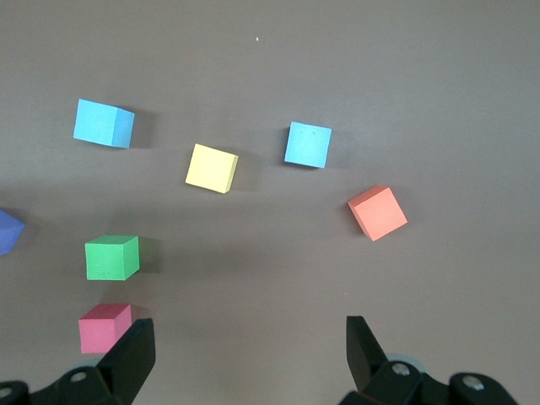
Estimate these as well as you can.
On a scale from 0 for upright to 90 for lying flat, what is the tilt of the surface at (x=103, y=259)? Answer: 89 deg.
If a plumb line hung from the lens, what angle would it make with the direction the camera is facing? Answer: 7 deg.
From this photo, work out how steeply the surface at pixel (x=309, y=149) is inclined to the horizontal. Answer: 2 deg.
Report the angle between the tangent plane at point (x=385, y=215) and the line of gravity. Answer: 87 deg.
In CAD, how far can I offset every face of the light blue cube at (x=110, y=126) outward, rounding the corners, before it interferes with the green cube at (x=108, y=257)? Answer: 0.145m.
